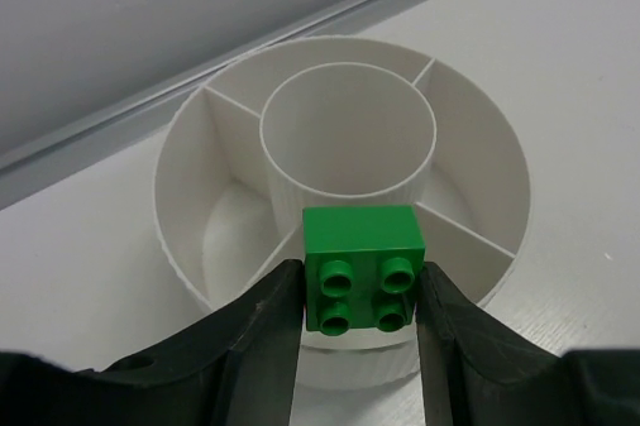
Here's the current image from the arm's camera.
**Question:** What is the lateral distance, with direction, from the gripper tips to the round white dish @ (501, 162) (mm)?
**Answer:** Probably 58 mm to the right.

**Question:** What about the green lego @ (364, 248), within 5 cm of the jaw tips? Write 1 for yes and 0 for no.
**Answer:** 1

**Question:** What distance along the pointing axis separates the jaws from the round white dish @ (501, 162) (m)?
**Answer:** Approx. 0.070 m.

